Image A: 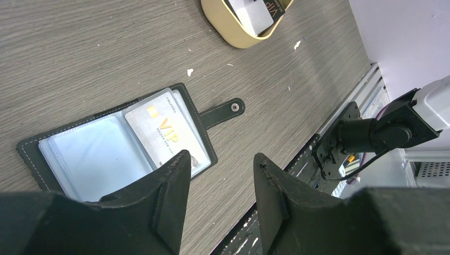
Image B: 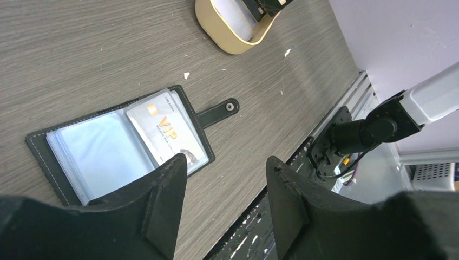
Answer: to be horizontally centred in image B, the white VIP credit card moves right.
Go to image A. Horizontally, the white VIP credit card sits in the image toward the left.
